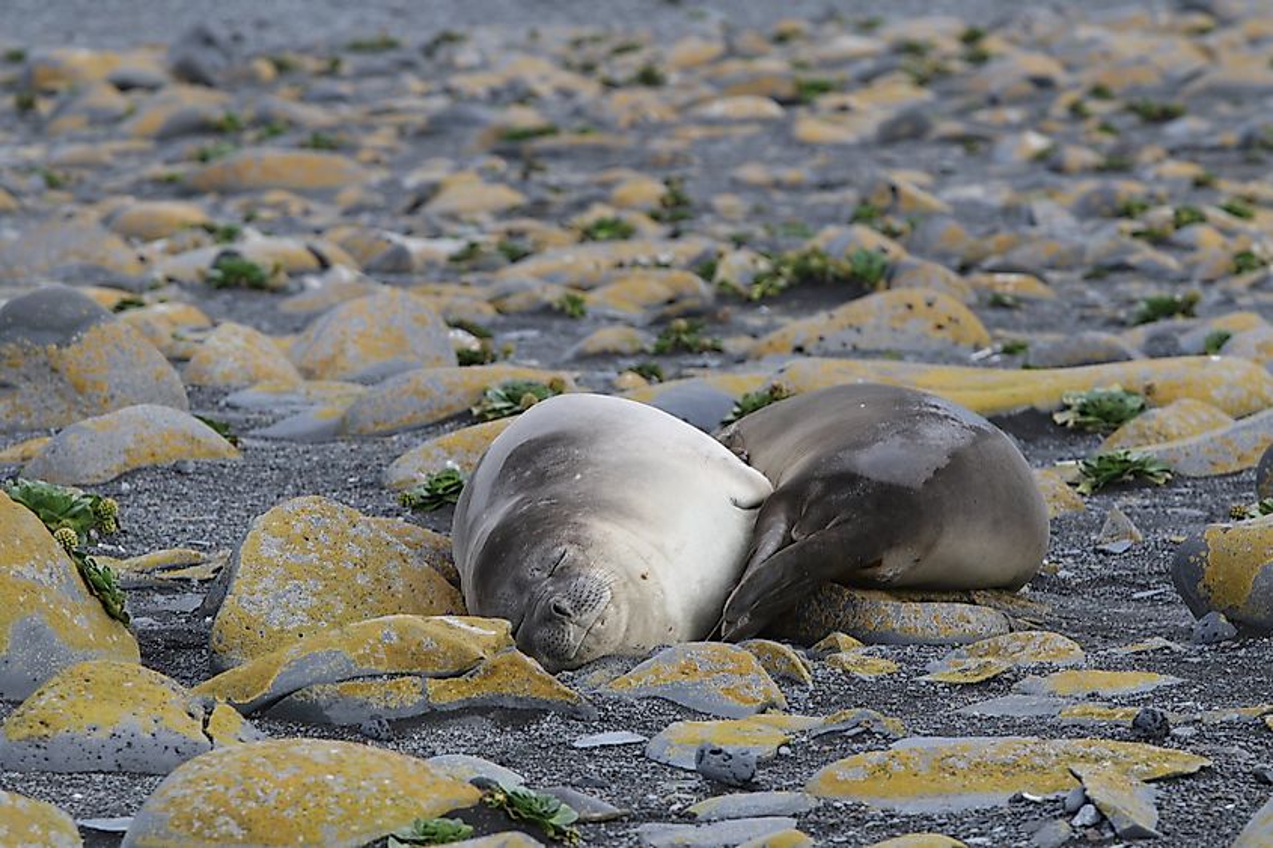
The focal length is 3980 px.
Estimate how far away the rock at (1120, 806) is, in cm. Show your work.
Endpoints: (1092, 765), (1150, 837)
Real size ≈ 17.0 cm
Size in pixels = √((1150 - 1092)² + (837 - 765)²) = 92 px
Depth = focal length × real size / size in pixels = 3980 × 17.0 / 92 = 735.4 cm
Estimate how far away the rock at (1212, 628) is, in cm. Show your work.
Endpoints: (1192, 630), (1238, 630)
Real size ≈ 11.7 cm
Size in pixels = 1238 - 1192 = 46 px
Depth = focal length × real size / size in pixels = 3980 × 11.7 / 46 = 1012.3 cm
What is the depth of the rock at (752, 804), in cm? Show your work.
Endpoints: (686, 809), (818, 801)
Real size ≈ 25.4 cm
Size in pixels = √((818 - 686)² + (809 - 801)²) = 132 px
Depth = focal length × real size / size in pixels = 3980 × 25.4 / 132 = 765.8 cm
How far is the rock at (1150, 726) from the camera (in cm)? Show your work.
Endpoints: (1130, 727), (1172, 727)
Real size ≈ 8.7 cm
Size in pixels = 1172 - 1130 = 42 px
Depth = focal length × real size / size in pixels = 3980 × 8.7 / 42 = 824.4 cm
